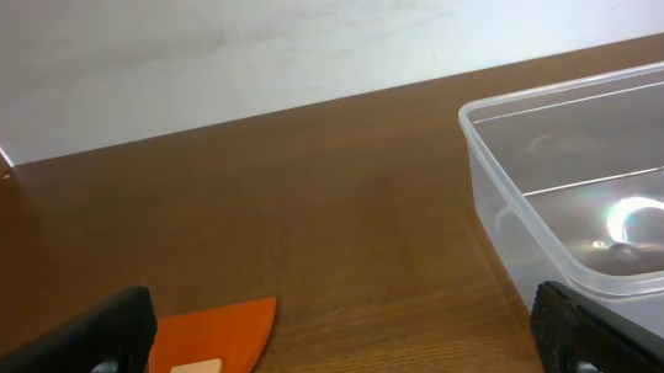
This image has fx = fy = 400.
> Must the gripper travel right to line up horizontally with the orange scraper near column 223, row 332, which stays where it is? Return a boolean.
False
> In a straight line, is the container near column 604, row 152 within 100 millimeters of where the gripper's fingertips are? Return a boolean.
False
> With the container near column 604, row 152 as the fixed target, is the orange scraper near column 223, row 332 moved down or up in the image?
Up.
